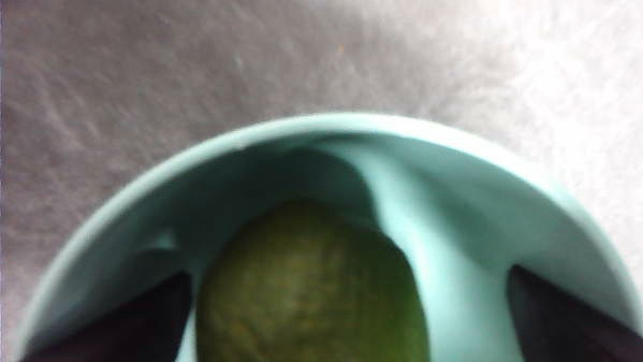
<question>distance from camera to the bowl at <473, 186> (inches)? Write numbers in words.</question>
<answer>five inches</answer>
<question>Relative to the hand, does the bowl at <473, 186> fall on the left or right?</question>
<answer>right</answer>
